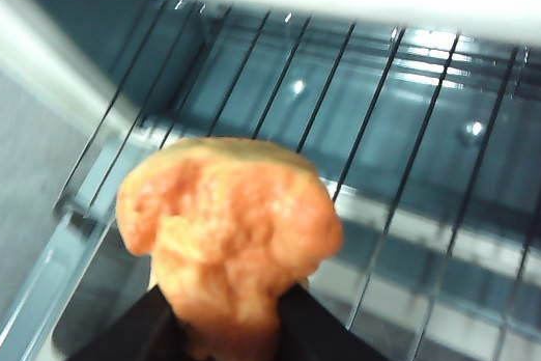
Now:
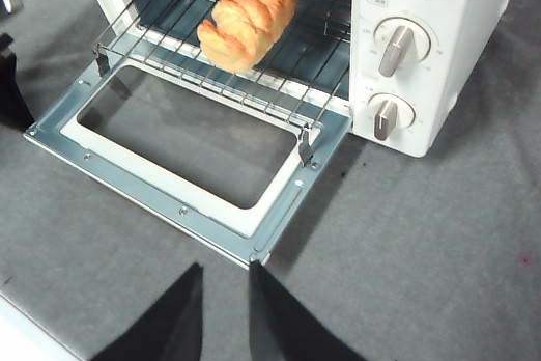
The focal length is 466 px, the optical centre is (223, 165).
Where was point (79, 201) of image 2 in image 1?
out of view
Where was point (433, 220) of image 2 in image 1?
out of view
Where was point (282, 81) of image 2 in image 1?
[475, 240]
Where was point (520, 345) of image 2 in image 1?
out of view
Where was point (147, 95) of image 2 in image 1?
hidden
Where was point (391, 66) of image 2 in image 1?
out of view
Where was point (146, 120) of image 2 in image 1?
hidden
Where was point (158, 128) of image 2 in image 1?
hidden
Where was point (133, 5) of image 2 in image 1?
[121, 97]
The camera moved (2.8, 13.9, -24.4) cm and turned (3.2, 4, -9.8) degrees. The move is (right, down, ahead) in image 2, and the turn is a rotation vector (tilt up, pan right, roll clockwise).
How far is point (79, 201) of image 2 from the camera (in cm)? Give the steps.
Same point in image 1: out of view, so can't triangulate
Depth ≈ 48.1 cm
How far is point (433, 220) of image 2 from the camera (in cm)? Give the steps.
Same point in image 1: out of view, so can't triangulate
Depth ≈ 39.6 cm
